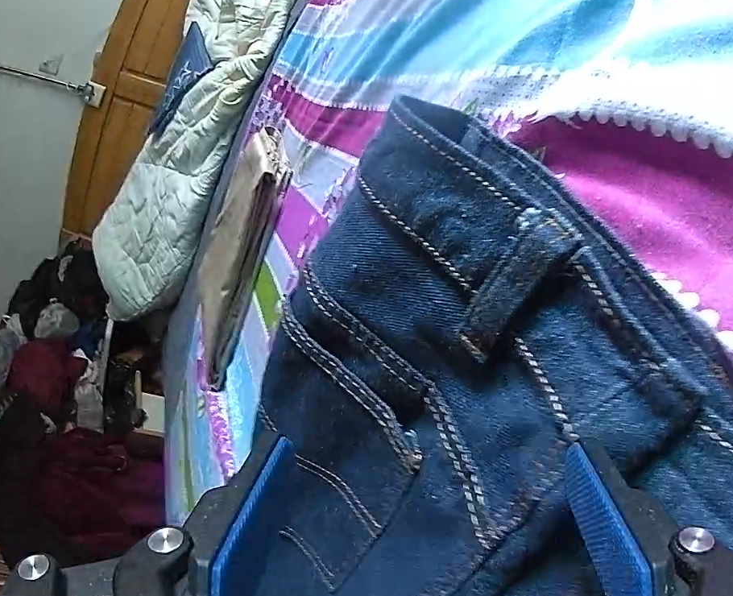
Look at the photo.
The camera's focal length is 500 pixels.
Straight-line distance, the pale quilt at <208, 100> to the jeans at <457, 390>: 48.6 in.
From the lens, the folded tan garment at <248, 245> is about 23.2 in away.
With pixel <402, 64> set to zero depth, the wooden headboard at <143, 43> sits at 45.4 in.
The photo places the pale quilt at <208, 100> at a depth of 46.4 in.
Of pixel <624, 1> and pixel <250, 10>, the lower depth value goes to pixel <624, 1>.
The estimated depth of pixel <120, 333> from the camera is 64.8 in.
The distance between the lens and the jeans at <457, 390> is 6.6 in.
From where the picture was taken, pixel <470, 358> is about 6.3 in away.
